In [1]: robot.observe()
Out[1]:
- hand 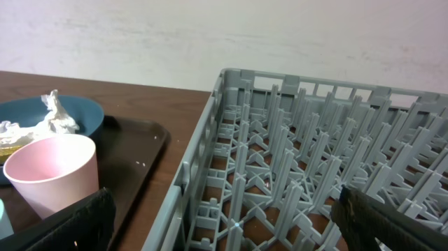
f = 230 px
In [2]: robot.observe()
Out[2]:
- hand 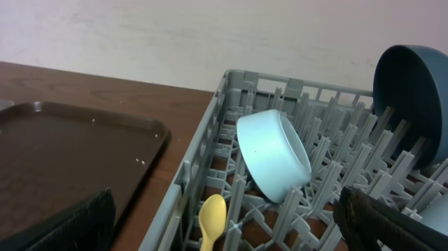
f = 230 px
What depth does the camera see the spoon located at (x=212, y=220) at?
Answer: I'd say 25 centimeters.
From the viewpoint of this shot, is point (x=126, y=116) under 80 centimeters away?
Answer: Yep
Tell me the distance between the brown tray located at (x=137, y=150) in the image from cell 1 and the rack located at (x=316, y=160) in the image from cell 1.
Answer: Somewhere around 28 centimeters.
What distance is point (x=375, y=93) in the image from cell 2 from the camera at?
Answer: Roughly 45 centimeters from the viewpoint.
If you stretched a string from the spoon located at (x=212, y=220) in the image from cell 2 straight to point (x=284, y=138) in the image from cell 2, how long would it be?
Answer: About 12 centimeters, straight-line.
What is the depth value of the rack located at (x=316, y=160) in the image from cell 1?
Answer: 32 centimeters from the camera.
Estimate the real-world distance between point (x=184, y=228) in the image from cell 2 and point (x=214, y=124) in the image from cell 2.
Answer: That's roughly 16 centimeters.
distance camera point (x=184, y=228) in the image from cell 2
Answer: It's about 23 centimeters away.
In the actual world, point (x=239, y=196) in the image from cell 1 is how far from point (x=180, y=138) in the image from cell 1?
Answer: Just about 22 centimeters.
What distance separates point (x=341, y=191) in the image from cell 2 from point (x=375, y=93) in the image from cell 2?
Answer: The distance is about 24 centimeters.
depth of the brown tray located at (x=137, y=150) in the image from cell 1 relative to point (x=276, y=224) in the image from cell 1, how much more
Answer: Looks like 13 centimeters.
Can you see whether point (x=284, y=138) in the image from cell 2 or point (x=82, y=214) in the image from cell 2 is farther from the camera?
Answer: Looks like point (x=284, y=138) in the image from cell 2.
